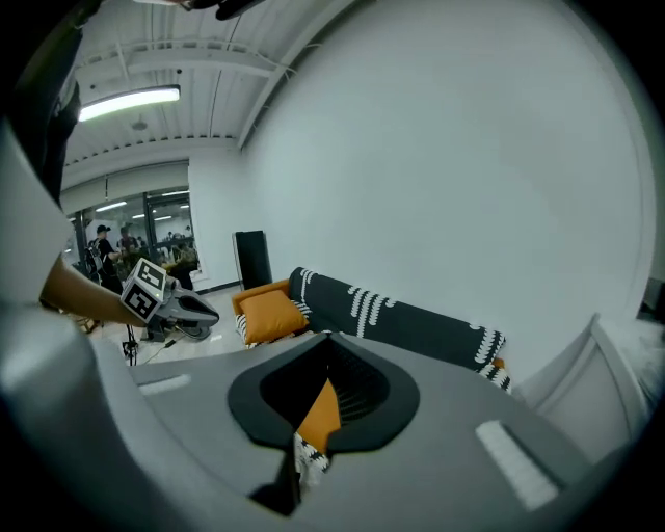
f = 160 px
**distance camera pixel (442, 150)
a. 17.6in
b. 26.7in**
a

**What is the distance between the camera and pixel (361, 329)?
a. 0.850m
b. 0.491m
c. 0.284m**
a

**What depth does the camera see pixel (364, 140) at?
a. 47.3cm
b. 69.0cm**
b

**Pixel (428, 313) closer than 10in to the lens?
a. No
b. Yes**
a

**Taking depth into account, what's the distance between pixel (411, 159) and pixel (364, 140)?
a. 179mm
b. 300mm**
b

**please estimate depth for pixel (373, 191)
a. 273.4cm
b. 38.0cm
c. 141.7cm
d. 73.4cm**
d

